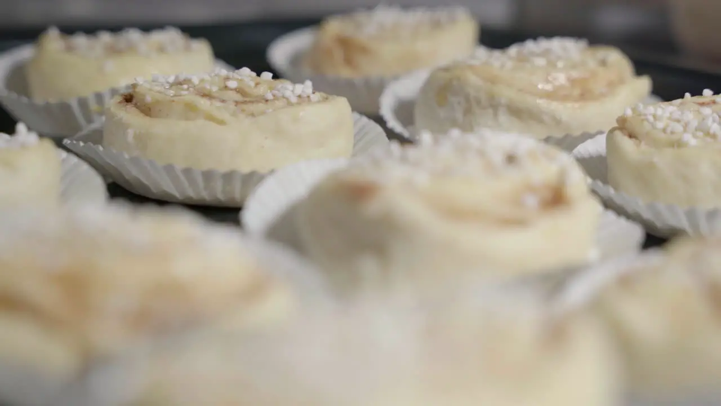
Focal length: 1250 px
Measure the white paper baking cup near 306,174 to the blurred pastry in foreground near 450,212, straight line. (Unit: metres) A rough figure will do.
0.07 m.
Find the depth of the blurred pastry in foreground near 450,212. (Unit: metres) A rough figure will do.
0.30 m.
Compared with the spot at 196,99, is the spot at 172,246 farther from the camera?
No.
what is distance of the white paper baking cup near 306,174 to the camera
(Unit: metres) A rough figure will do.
0.36 m.
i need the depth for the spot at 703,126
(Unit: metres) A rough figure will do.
0.37 m.
